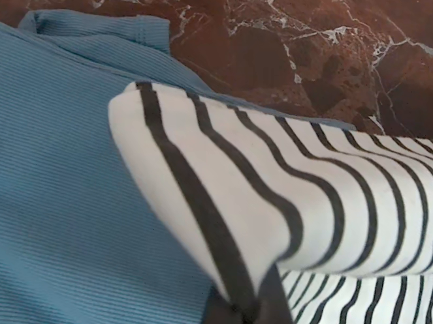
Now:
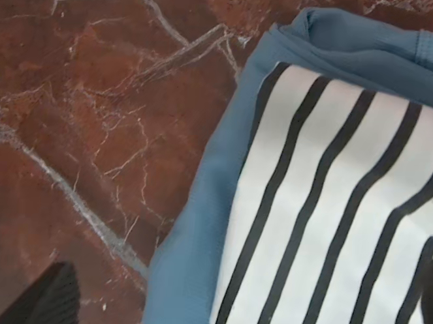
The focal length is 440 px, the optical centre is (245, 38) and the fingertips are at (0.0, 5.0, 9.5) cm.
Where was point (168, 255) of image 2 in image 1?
out of view
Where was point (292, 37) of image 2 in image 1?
[19, 30]
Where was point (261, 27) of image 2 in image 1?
out of view
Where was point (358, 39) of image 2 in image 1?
[85, 27]
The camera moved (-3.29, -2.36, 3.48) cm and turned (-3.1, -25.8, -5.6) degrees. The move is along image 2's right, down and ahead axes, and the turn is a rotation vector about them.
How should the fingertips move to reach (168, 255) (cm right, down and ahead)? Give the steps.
Same point in image 1: out of view, so can't triangulate
Depth by eye ≈ 21.9 cm
Right of the camera ≈ -3.8 cm
Down from the camera ≈ 10.2 cm
From the fingertips = (right, down, depth) - fingertips = (-3.8, 10.2, 21.9) - (0.0, 5.0, 9.5) = (-3.8, 5.2, 12.4) cm
Would the fingertips close on that exact spot? no
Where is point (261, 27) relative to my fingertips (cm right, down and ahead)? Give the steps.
Same point in image 1: out of view, so can't triangulate
Depth by eye ≈ 26.6 cm
Right of the camera = (x - centre x) × depth / focal length = (261 - 245) × 26.6 / 440 = 1.0 cm
Down from the camera = (y - centre y) × depth / focal length = (27 - 38) × 26.6 / 440 = -0.7 cm
From the fingertips = (right, down, depth) - fingertips = (1.0, -0.7, 26.6) - (0.0, 5.0, 9.5) = (1.0, -5.7, 17.1) cm
Would the fingertips close on that exact spot? no
